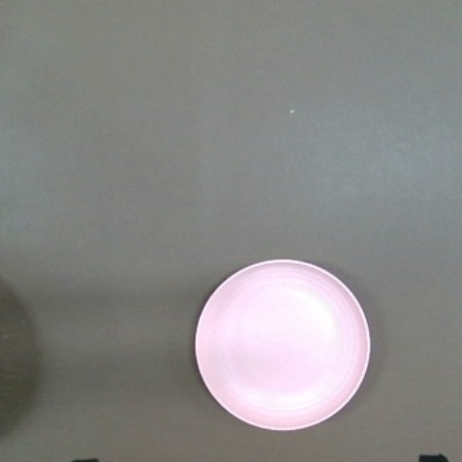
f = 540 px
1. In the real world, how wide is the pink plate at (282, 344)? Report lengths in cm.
19.7 cm.
